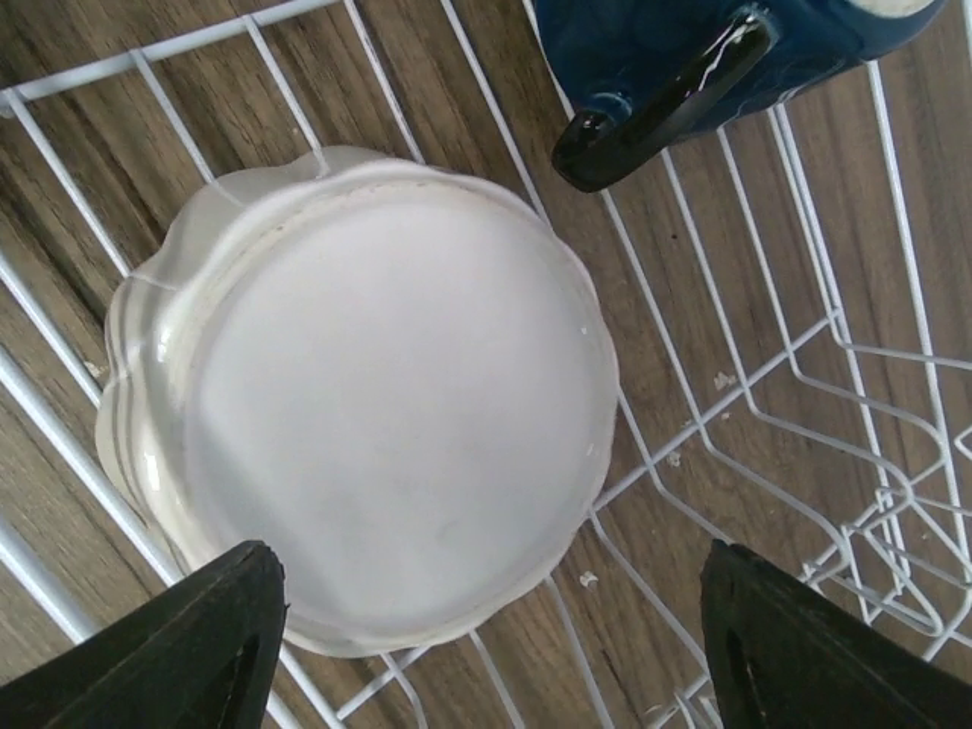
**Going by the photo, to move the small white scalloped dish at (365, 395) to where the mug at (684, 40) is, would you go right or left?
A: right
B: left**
A: right

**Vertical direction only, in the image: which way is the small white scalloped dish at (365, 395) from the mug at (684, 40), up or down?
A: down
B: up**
A: down

